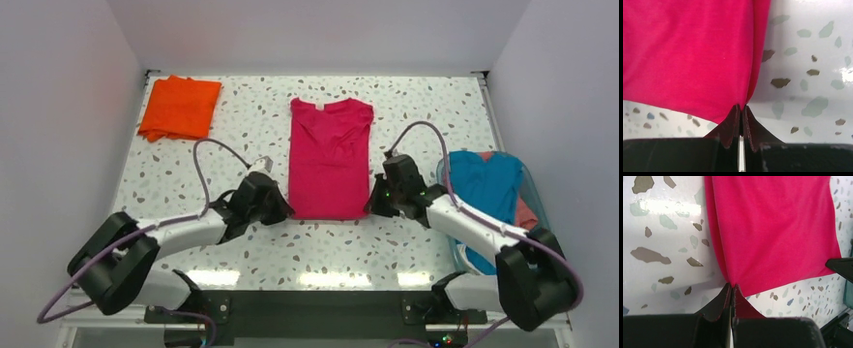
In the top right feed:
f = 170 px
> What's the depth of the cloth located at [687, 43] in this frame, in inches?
7.2 in or so.
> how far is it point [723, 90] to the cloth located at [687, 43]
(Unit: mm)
Around 63 mm.
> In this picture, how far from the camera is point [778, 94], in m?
Depth: 0.171 m.
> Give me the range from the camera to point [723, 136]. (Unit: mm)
Depth: 81 mm.
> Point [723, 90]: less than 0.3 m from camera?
Yes
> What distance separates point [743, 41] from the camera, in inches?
Point [743, 41] sits about 6.1 in away.
